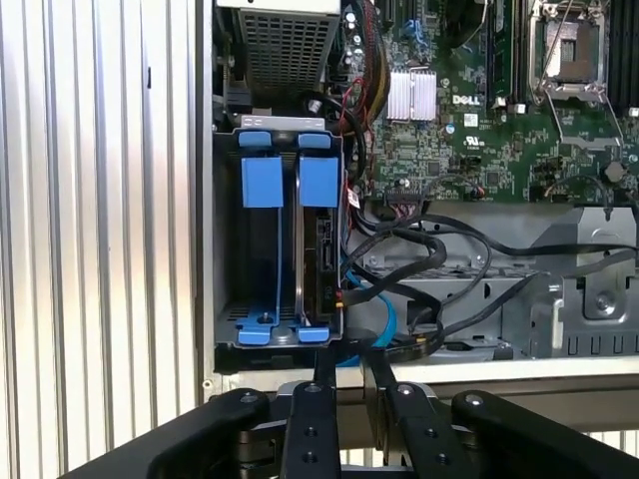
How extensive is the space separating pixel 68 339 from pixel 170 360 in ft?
0.288

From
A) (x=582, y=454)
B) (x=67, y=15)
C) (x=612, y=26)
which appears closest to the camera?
(x=582, y=454)

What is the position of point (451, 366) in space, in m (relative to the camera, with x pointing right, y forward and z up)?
(0.071, 0.210, -0.065)

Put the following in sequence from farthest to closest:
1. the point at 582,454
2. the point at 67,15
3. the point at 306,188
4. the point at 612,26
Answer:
1. the point at 612,26
2. the point at 67,15
3. the point at 306,188
4. the point at 582,454

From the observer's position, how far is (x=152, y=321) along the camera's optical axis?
0.348m

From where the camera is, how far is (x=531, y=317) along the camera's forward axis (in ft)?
0.830

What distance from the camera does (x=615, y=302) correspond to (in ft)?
0.975

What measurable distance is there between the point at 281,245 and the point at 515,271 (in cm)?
20.2

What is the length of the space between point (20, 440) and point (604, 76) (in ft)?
2.045

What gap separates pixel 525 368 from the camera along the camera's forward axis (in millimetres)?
216

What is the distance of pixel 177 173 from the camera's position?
1.141 feet

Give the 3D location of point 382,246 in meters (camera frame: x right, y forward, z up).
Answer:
(0.059, 0.368, -0.002)

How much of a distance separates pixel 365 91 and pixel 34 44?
11.12 inches

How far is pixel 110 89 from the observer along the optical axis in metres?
0.338

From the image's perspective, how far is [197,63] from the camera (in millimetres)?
188

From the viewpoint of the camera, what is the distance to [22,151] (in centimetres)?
32.9

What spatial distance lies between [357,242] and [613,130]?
0.271 meters

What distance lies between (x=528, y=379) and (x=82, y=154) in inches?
14.69

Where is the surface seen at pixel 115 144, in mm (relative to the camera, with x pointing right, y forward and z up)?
(-176, 340, 87)

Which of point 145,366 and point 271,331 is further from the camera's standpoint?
point 145,366

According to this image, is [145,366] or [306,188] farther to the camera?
[145,366]

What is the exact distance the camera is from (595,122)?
1.234ft

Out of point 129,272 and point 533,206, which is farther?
point 533,206
